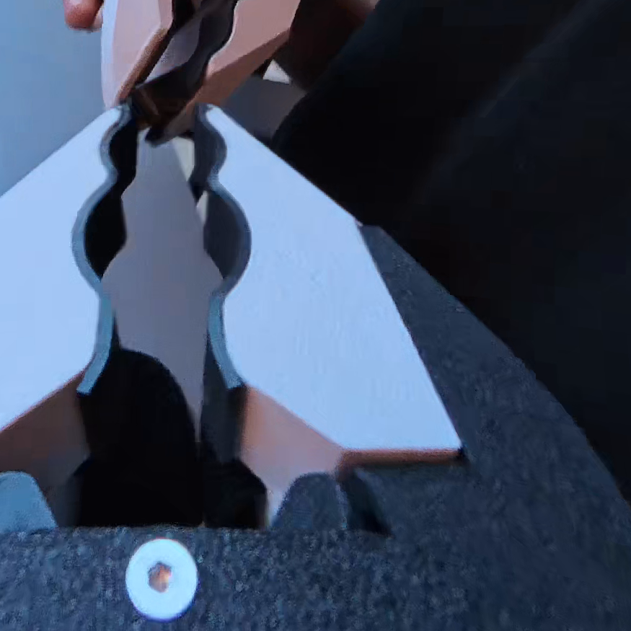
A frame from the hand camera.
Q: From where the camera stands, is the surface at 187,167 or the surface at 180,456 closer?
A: surface at 180,456
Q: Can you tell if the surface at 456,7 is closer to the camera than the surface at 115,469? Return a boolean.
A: False
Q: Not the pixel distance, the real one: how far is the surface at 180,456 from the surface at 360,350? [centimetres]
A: 16.0
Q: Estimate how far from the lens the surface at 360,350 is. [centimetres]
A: 8.2
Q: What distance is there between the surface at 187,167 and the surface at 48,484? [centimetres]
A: 27.5
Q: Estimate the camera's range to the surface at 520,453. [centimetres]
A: 7.6
